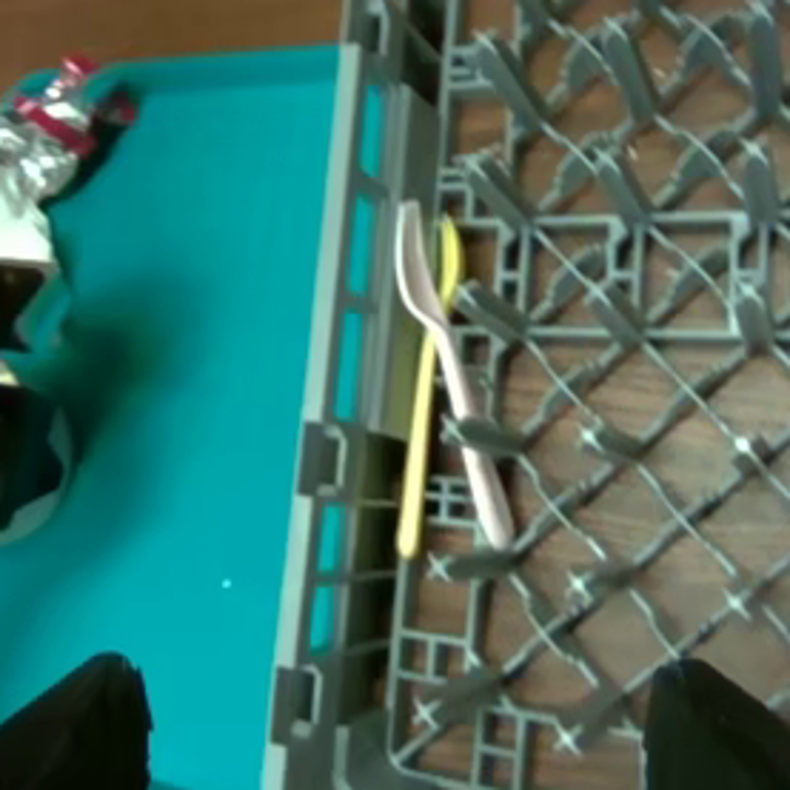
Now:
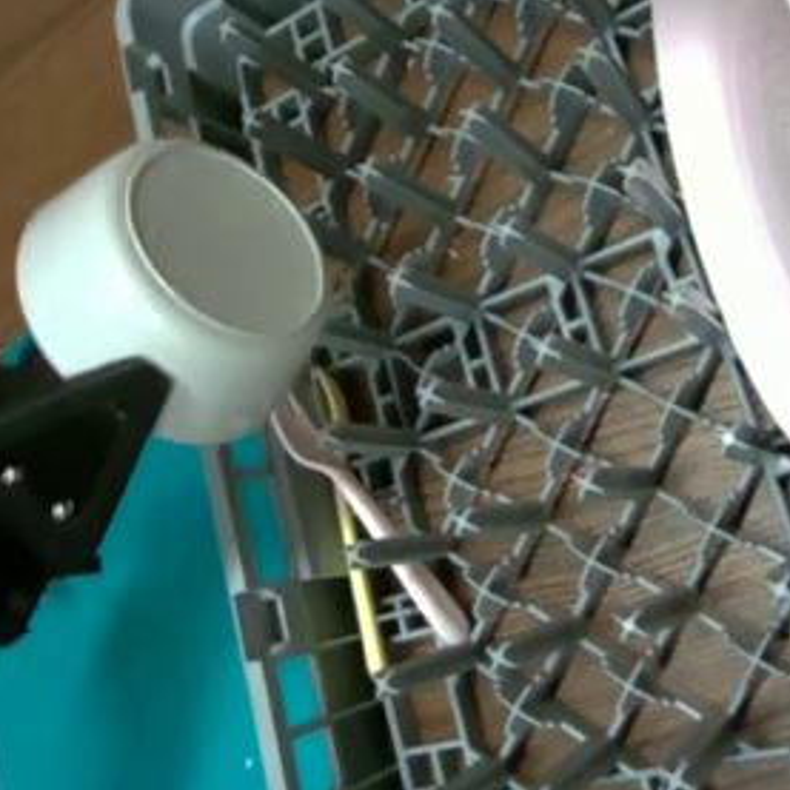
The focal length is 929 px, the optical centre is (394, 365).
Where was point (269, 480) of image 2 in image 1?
[370, 316]
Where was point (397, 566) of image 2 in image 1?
[469, 450]
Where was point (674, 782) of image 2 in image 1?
hidden
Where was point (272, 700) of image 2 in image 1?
[311, 540]
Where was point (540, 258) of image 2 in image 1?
[734, 191]
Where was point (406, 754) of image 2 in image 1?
[401, 633]
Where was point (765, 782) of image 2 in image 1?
hidden
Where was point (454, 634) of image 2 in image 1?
[499, 537]
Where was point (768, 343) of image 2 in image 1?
out of view
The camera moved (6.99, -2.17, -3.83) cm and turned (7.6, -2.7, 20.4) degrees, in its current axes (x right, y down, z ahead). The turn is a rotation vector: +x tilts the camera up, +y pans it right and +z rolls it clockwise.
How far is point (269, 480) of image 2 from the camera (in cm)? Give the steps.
Same point in image 1: (370, 316)
Lens distortion: small
Corrected for the turn = (370, 316) rotated by (-7.6, 2.7, -20.4) degrees = (419, 441)
Shift in x = 419 - 269 = 150 px
Pixels from centre = 419 - 394 = 25 px
Depth = (focal length · move right - pixels from centre · move ahead) / shift = (929 · 6.99 - 25 · (-3.83)) / 150 = (6493.71 - (-95.75)) / 150 = 6589.46 / 150 = 43.9 cm
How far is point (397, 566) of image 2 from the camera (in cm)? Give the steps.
Same point in image 1: (469, 450)
Lens distortion: small
Corrected for the turn = (469, 450) rotated by (-7.6, 2.7, -20.4) degrees = (562, 534)
Shift in x = 562 - 397 = 165 px
Pixels from centre = 562 - 394 = 168 px
Depth = (focal length · move right - pixels from centre · move ahead) / shift = (929 · 6.99 - 168 · (-3.83)) / 165 = (6493.71 - (-643.44)) / 165 = 7137.15 / 165 = 43.3 cm
